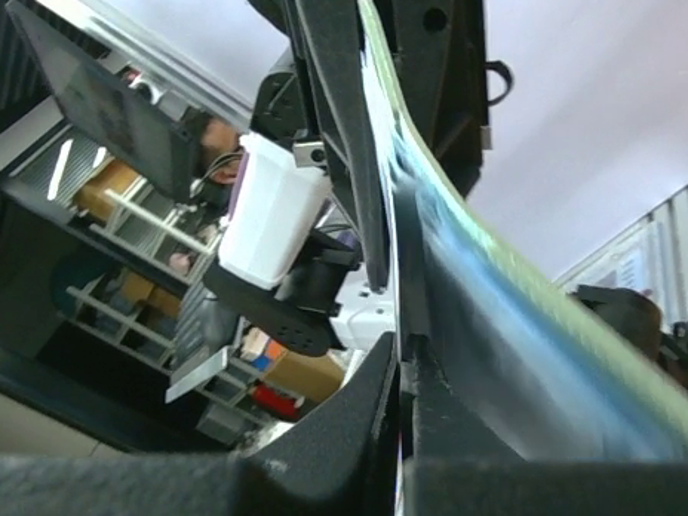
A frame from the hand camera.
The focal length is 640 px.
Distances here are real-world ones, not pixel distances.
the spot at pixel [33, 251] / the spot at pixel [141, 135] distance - 440.6 cm
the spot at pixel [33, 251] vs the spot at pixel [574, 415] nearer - the spot at pixel [574, 415]
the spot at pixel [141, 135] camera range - 75.8 cm
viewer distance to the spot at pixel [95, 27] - 78.0 cm
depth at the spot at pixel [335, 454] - 7.9 cm
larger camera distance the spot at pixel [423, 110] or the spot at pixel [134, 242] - the spot at pixel [134, 242]
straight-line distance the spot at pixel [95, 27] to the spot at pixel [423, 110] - 69.3 cm
